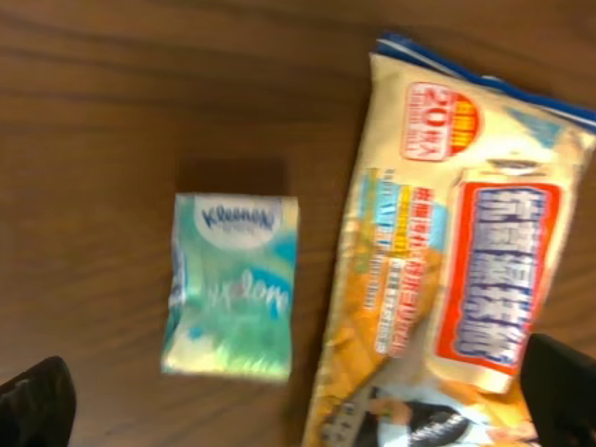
From this vantage point, how far off is the spot at column 446, row 423?
[A] 11 inches
[B] 7 inches
Answer: [B]
How far into the scene is the spot at column 343, row 194, counting from the camera?
[A] 6 inches
[B] 9 inches
Answer: [B]
For this image, is the spot at column 34, row 294 less than 10 inches away from the camera?
[A] Yes
[B] No
Answer: [A]
Which is more close to camera, the spot at column 514, row 92 or the spot at column 589, row 306?
[A] the spot at column 589, row 306
[B] the spot at column 514, row 92
Answer: [B]
Can you tell how far the spot at column 0, row 271 is from the camera?
[A] 7 inches
[B] 14 inches
[C] 10 inches
Answer: [A]
What's the distance from my viewpoint to the spot at column 449, row 92?
[A] 18 inches
[B] 9 inches
Answer: [B]
